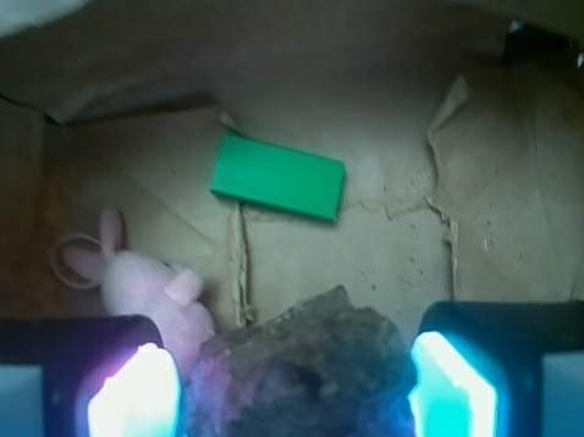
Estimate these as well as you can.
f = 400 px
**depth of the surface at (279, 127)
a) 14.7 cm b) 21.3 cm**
b

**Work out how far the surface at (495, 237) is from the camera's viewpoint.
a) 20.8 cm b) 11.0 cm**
a

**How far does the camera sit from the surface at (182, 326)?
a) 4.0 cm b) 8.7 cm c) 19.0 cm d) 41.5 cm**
c

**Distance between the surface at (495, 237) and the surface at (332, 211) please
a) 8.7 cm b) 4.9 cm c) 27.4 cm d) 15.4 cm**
a

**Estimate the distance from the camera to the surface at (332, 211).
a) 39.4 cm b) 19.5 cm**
b

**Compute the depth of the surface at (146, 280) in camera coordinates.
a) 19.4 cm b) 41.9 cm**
a

